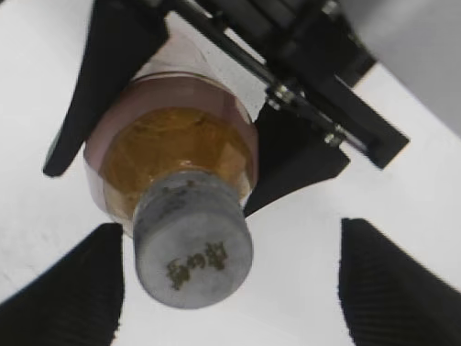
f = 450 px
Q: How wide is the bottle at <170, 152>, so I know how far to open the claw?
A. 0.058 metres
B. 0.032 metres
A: A
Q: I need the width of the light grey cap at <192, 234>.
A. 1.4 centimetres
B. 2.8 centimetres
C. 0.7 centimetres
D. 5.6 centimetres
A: B
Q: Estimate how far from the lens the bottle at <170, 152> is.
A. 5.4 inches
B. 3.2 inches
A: A
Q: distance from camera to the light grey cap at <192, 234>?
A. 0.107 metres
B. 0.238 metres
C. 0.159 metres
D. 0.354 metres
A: A
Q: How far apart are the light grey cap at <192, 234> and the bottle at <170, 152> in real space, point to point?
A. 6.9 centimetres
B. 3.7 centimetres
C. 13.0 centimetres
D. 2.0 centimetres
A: B
